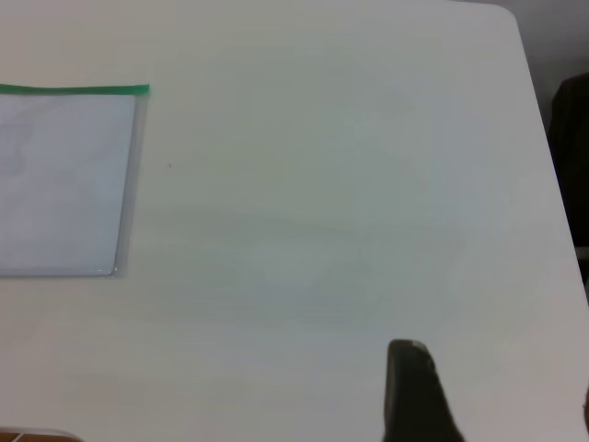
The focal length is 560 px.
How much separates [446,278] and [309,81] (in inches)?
10.13

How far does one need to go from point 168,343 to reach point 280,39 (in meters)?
0.366

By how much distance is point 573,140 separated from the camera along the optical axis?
0.856m

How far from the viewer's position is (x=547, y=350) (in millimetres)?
457

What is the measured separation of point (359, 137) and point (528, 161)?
16.8cm

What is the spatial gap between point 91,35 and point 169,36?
84 millimetres

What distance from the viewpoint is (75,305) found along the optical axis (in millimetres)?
457

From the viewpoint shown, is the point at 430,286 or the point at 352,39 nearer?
the point at 430,286

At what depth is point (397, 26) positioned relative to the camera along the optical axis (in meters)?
0.653

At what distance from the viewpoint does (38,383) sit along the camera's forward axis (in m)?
0.423

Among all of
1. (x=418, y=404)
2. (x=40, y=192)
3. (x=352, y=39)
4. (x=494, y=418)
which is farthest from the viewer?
(x=352, y=39)

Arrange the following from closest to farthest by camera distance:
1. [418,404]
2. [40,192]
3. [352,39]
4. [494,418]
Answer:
[418,404] < [494,418] < [40,192] < [352,39]

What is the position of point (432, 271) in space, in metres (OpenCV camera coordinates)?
(0.124, 0.040, 0.489)

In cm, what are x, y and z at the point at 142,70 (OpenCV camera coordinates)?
(-15.6, -16.4, 59.5)

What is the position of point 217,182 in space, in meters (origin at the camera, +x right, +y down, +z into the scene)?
(-0.067, -0.040, 0.526)

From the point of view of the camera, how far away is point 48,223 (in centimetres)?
49.4

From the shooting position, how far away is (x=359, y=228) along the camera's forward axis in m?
0.508

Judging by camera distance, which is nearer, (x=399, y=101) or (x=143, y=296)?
(x=143, y=296)

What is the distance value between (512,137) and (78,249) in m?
0.431

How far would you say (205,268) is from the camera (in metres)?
0.479

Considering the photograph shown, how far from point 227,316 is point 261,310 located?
2.8 cm

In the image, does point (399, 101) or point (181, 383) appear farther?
point (399, 101)

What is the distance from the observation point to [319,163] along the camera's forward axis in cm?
54.4
